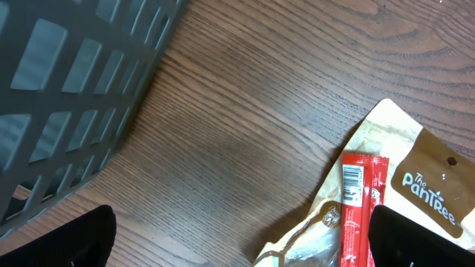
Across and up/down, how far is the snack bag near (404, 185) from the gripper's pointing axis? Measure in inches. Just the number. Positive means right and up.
[+5.4, -2.0]
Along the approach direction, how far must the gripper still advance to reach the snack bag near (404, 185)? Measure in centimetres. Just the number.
8.7
